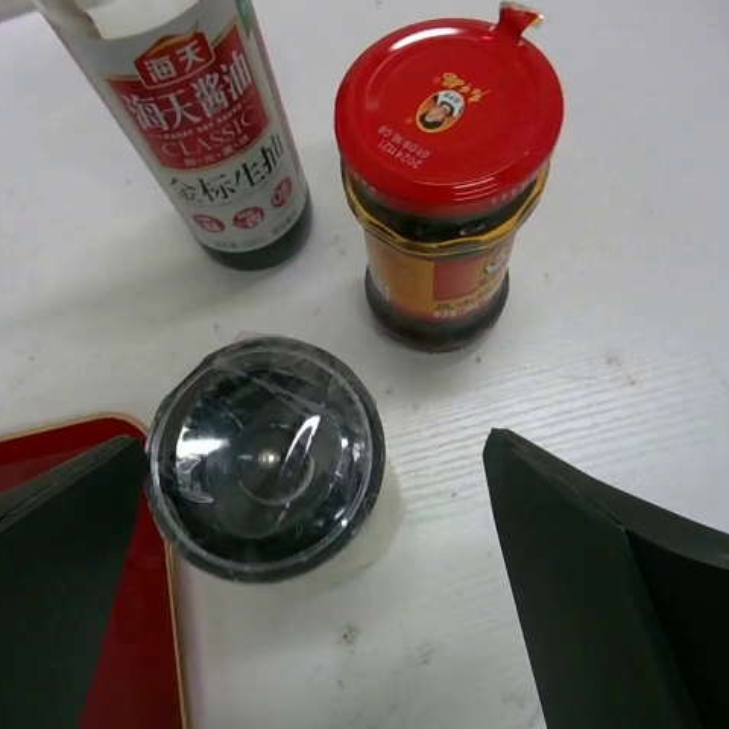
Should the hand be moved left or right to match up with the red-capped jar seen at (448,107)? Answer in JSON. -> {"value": "right"}
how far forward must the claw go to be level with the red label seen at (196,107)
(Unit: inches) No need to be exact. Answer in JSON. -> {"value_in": 5}
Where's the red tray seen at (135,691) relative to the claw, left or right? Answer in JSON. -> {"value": "left"}
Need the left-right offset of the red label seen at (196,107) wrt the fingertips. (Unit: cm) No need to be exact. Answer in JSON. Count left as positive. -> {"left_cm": 4}
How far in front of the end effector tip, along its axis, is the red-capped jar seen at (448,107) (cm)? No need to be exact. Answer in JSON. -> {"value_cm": 8}
